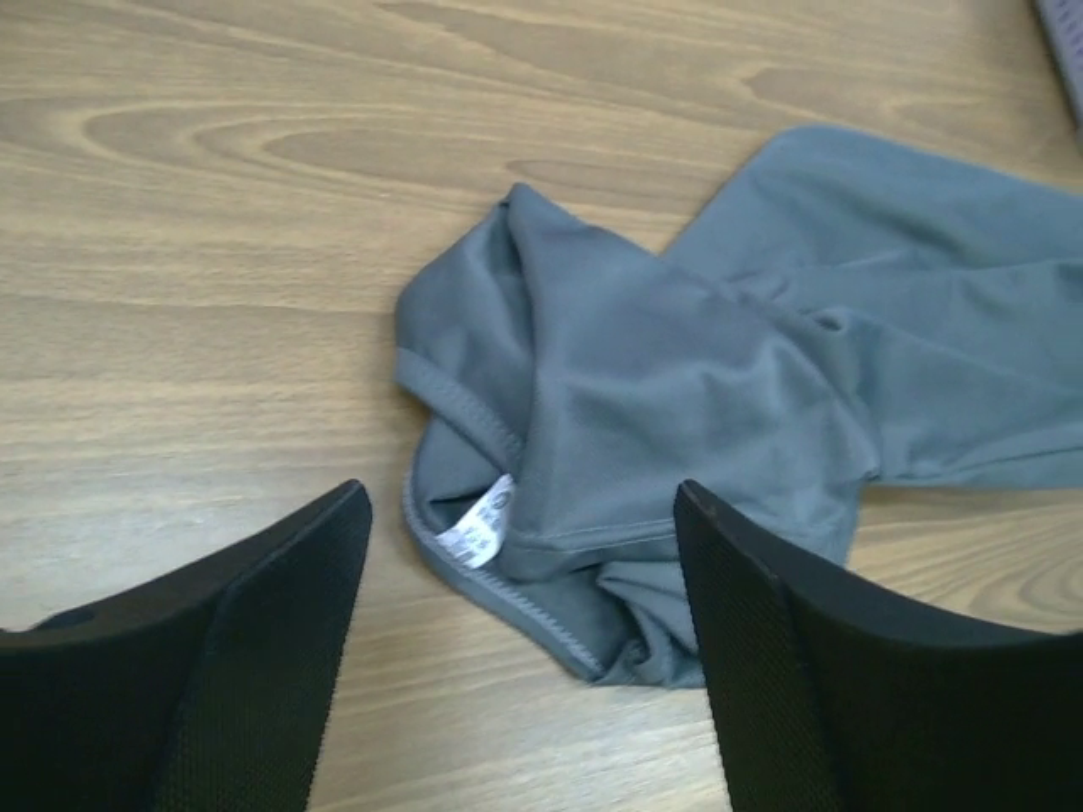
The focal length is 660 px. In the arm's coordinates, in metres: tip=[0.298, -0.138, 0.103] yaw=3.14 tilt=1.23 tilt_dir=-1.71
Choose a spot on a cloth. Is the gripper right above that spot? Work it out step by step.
Cloth: pixel (863, 320)
Spot straight below the gripper: (448, 539)
Error right in the image ≈ 0.172 m
Error up in the image ≈ 0.098 m
Image right, in the arm's axes = (cos(yaw), sin(yaw)) = (cos(3.14), sin(3.14)) = (-1.000, 0.002)
Image up, in the arm's axes = (-sin(yaw), cos(yaw)) = (-0.002, -1.000)
Move = error right × image right + error up × image up = 0.172 × (-1.000, 0.002) + 0.098 × (-0.002, -1.000) = (-0.172, -0.098) m
New position = tip + move = (0.298, -0.138) + (-0.172, -0.098) = (0.126, -0.236) m
Length of the move = √((-0.172)² + (-0.098)²) = 0.198 m
Lined up (within 0.02 m)? 0.198 ≥ 0.02, so no
